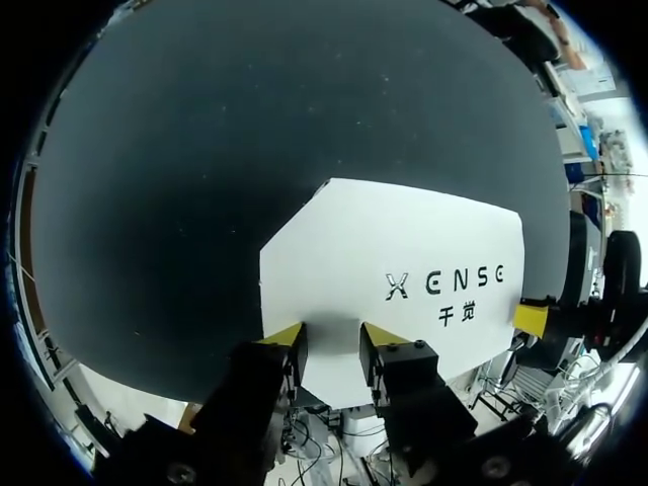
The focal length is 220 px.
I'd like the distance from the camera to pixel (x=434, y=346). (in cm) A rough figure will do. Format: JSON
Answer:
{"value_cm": 13}
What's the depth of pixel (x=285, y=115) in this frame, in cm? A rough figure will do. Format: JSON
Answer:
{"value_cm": 14}
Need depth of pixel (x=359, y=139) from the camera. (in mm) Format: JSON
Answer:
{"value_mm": 155}
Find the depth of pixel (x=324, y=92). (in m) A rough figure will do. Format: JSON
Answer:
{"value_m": 0.14}
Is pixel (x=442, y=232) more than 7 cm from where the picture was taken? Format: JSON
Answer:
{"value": true}
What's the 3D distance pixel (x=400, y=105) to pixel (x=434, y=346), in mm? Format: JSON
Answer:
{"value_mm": 209}
